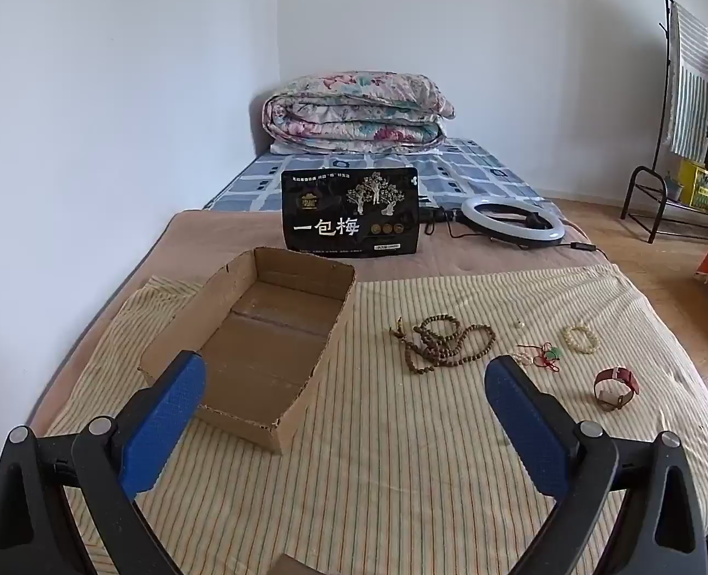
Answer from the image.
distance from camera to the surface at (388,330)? 0.435 m
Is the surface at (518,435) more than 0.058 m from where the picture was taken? yep
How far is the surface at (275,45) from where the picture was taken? 1.302 m
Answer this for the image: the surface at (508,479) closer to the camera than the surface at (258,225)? yep
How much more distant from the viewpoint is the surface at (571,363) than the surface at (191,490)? 0.126 m
